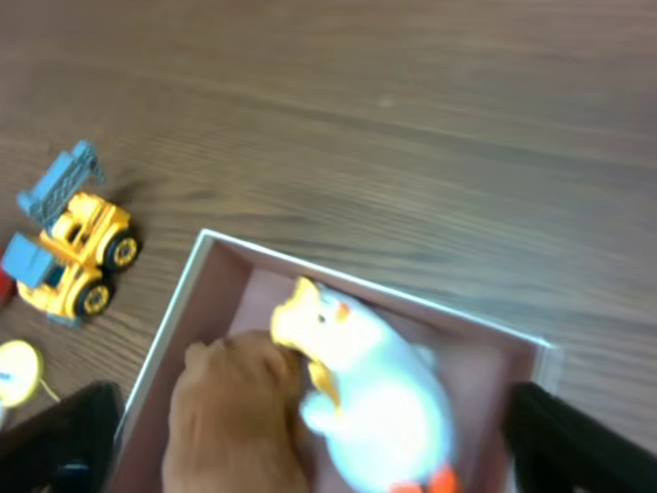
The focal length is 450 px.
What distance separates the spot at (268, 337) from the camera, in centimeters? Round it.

27 centimeters

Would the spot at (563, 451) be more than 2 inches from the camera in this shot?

Yes

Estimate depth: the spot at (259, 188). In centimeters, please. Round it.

36 centimeters

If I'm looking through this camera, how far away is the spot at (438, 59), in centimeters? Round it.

36 centimeters

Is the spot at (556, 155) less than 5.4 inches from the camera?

No

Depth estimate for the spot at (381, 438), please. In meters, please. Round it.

0.23 meters

